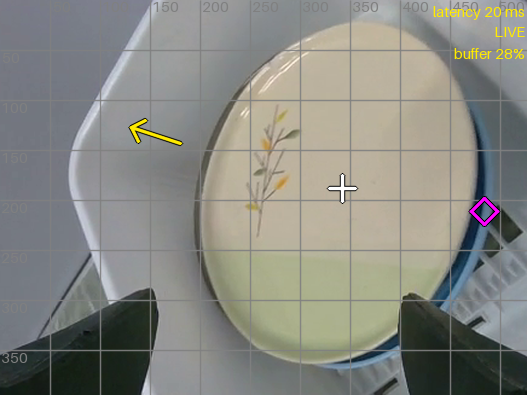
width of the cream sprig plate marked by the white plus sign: 20.7 centimetres
